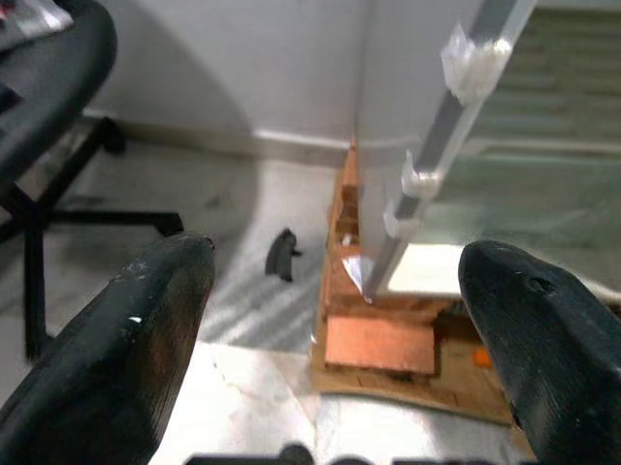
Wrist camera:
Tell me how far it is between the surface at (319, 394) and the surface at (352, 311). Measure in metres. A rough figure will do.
0.17 meters
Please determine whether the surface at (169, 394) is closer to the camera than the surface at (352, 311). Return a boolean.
true
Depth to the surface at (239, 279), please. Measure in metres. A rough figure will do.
That's 0.86 meters.
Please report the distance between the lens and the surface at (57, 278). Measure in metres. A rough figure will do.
Looks like 0.85 meters.
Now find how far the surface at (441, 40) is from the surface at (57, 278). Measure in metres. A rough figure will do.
It comes to 0.90 meters.
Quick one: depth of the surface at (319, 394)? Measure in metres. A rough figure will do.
Around 0.74 meters.
